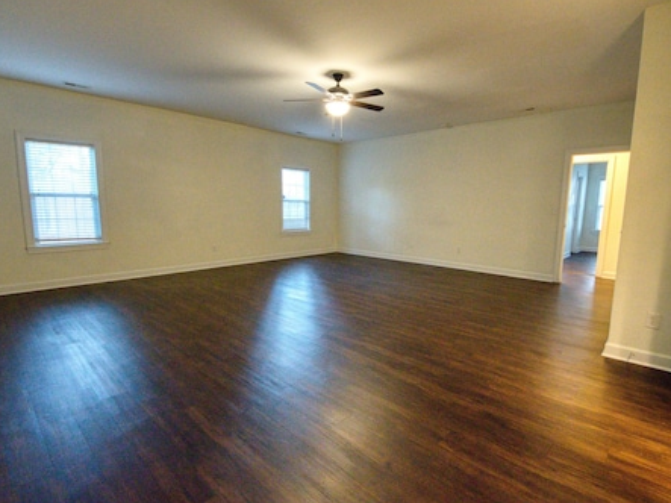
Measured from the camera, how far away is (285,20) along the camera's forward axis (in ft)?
8.90

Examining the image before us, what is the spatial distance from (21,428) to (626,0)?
15.0 ft

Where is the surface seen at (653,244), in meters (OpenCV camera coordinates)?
(2.38, -0.06, 2.43)

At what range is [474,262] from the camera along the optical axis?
6266mm

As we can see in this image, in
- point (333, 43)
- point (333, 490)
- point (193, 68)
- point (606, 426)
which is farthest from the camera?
point (193, 68)

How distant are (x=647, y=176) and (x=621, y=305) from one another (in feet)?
3.30

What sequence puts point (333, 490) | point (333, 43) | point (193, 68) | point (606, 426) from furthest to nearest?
point (193, 68), point (333, 43), point (606, 426), point (333, 490)

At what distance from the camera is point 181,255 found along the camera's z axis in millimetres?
6158

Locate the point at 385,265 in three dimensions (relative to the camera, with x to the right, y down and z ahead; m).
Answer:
(1.03, 0.27, 6.79)

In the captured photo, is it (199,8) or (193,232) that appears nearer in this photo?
(199,8)

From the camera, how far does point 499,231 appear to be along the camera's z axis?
19.3 feet

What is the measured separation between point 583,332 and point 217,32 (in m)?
4.32

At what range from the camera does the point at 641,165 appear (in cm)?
241

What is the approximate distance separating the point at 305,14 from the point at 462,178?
176 inches

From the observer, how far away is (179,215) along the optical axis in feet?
19.8

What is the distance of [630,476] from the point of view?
5.01 feet

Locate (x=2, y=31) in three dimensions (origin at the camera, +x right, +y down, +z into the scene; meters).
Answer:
(-2.82, -1.89, 3.11)

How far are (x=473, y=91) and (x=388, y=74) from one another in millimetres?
1224

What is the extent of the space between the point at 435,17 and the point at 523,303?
3353 mm

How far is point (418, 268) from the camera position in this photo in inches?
256

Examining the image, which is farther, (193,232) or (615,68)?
(193,232)

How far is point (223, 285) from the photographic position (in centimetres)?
520

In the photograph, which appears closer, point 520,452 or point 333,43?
point 520,452
